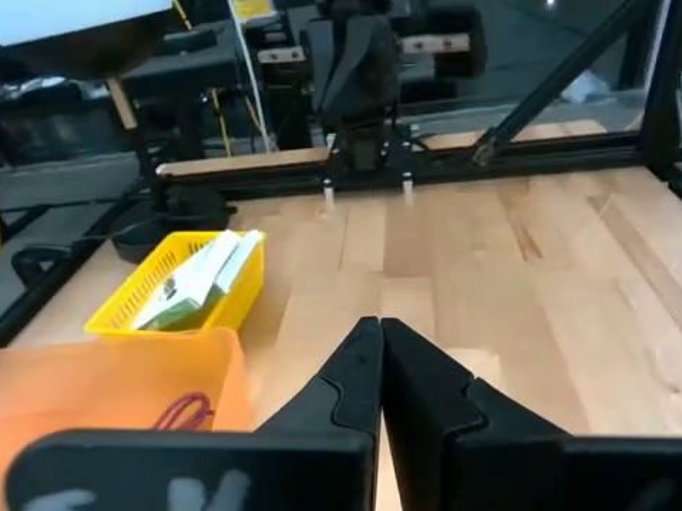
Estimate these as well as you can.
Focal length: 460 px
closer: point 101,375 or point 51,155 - point 101,375
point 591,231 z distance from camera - 488 mm
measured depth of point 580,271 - 437 mm
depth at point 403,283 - 458 mm
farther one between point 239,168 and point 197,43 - point 197,43
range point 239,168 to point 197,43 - 459 mm
